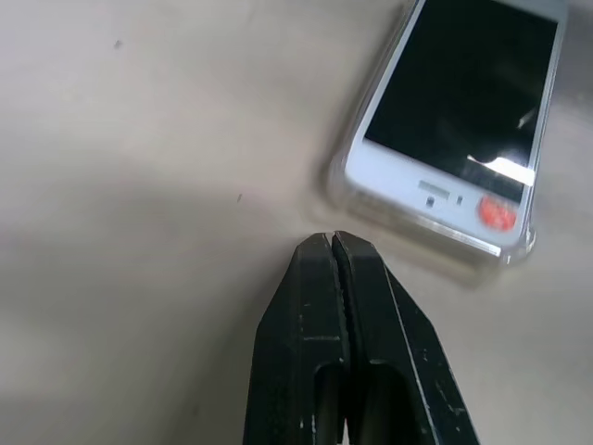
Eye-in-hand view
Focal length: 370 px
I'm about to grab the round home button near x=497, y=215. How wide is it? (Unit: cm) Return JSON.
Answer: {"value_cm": 1.2}
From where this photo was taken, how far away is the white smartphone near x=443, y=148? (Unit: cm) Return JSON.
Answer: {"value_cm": 11.2}
